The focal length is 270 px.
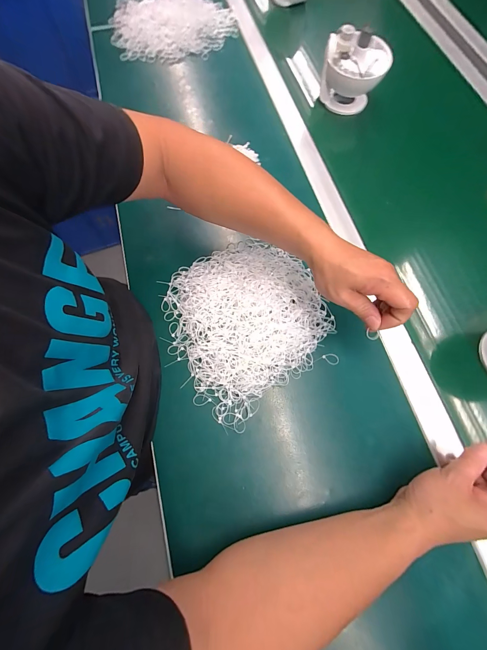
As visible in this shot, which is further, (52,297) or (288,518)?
(288,518)

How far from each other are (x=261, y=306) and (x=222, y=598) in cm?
30.5

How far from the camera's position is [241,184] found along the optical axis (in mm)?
303

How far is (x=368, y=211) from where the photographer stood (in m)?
0.762

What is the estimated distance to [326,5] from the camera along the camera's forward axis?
71.0 centimetres

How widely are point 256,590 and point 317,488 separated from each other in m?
0.123

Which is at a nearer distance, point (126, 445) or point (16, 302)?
point (16, 302)

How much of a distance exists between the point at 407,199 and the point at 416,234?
0.329 feet

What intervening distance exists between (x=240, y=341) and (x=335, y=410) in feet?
0.525

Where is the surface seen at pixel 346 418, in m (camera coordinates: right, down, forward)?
(0.139, 0.125, 0.362)

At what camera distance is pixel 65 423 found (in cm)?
21.7

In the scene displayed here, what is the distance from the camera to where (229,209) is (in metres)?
0.323

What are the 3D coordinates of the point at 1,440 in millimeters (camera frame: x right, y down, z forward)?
(-144, 69, 161)

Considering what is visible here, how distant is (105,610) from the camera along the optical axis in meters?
0.200

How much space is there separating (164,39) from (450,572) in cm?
106.9

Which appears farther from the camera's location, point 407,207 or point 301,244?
point 407,207

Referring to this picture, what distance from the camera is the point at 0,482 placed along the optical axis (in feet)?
0.514

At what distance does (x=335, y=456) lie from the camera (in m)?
0.347

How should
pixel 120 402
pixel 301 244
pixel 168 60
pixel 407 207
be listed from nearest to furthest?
pixel 120 402
pixel 301 244
pixel 168 60
pixel 407 207

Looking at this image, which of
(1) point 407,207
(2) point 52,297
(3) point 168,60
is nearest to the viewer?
(2) point 52,297

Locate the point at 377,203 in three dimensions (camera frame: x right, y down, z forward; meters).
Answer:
(0.370, -0.337, 0.746)

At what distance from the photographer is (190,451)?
0.344m
